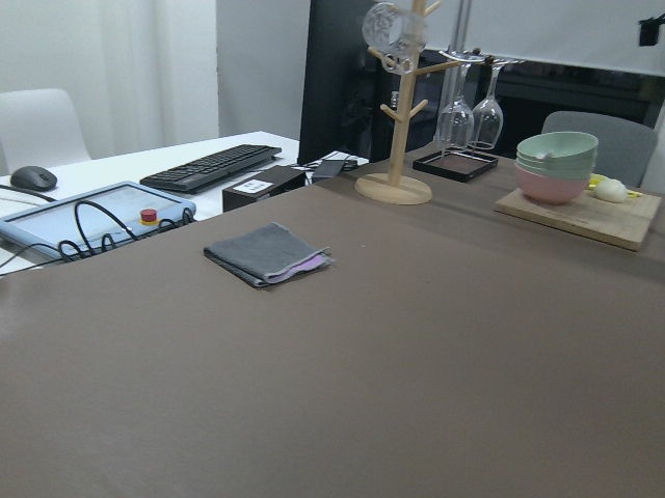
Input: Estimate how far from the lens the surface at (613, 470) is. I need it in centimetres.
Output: Somewhere near 36.8 centimetres.
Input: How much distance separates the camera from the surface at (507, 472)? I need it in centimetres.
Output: That's 35.8 centimetres.
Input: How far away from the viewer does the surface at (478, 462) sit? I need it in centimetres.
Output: About 36.5 centimetres.
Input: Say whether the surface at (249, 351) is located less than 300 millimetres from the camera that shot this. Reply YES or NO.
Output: NO
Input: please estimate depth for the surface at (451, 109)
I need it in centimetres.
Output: About 107.2 centimetres.
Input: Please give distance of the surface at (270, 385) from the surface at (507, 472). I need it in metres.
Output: ~0.200 metres
